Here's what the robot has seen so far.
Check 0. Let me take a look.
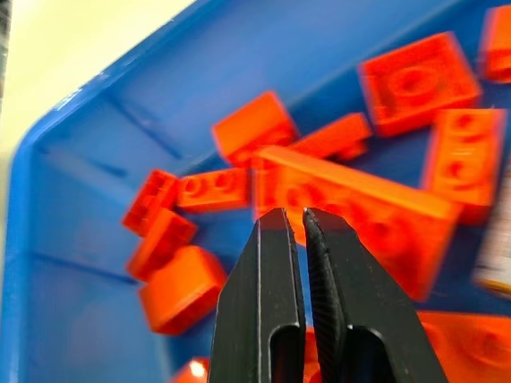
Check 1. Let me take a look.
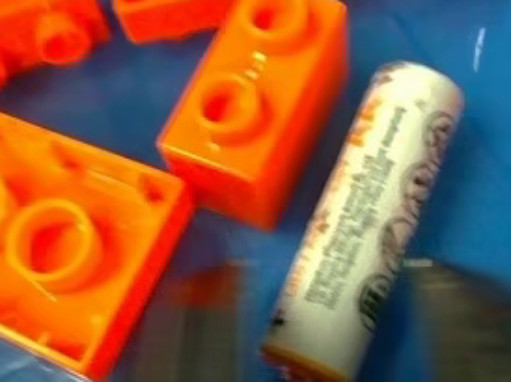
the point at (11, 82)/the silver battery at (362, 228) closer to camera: the silver battery at (362, 228)
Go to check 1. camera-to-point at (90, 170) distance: 11.3 centimetres
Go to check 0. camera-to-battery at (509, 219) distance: 10.9 centimetres
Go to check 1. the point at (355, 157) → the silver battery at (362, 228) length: 1.2 centimetres
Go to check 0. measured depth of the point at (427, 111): 13.5 centimetres
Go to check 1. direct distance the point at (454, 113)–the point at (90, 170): 5.7 centimetres
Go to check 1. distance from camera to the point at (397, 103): 11.4 centimetres
